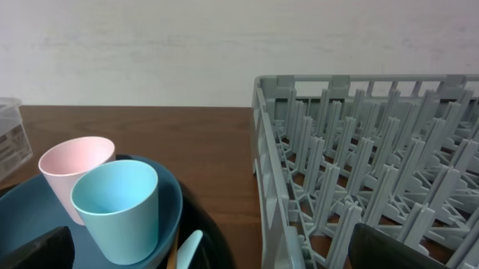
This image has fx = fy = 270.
Looking at a transparency of this image from the side where it reads correctly, is the dark blue plate at pixel (x=26, y=214) to the right or left?
(1) left
(2) right

1

With the least rotation, the arm should get the dishwasher rack at pixel (x=395, y=126) off the edge of the image. Should the camera yaw left or right?
(1) left
(2) right

1

